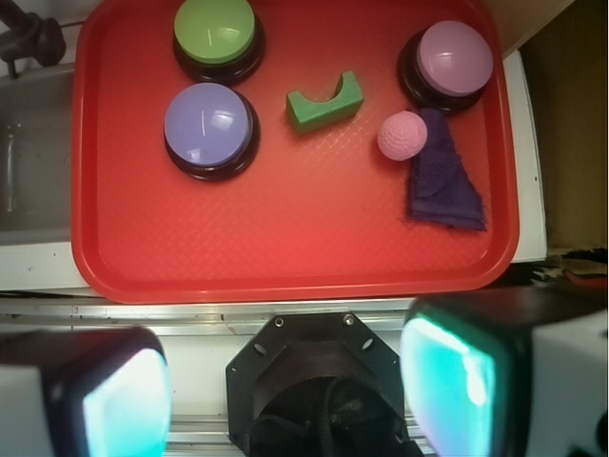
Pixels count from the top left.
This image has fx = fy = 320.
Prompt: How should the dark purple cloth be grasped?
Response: Pinch a raised fold of the fabric gently between the fingers and lift it straight up.

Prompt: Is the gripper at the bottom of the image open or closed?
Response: Open

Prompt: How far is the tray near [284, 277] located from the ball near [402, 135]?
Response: ~16.2 centimetres

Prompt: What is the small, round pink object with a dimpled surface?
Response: A ball

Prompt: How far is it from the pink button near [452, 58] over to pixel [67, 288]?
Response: ~41.4 centimetres

